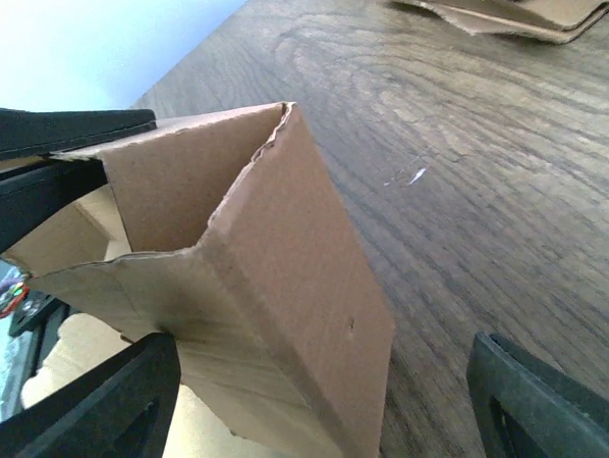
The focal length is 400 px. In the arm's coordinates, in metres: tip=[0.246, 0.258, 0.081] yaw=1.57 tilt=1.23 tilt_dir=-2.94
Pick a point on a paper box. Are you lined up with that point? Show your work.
Paper box: pixel (247, 264)
Going straight down, the gripper lands at: (323, 356)
Error right in the image ~ 0.002 m
Error up in the image ~ 0.006 m
Image right, in the arm's axes = (cos(yaw), sin(yaw)) = (cos(1.57), sin(1.57)) = (0.001, 1.000)
Image up, in the arm's axes = (-sin(yaw), cos(yaw)) = (-1.000, 0.001)
Move = error right * image right + error up * image up = 0.002 * (0.001, 1.000) + 0.006 * (-1.000, 0.001) = (-0.006, 0.002) m
New position = tip + move = (0.246, 0.258) + (-0.006, 0.002) = (0.240, 0.260) m
Distance to move = sqrt((-0.006)**2 + 0.002**2) = 0.006 m
Lined up (within 0.02 m)? 0.006 < 0.02, so yes
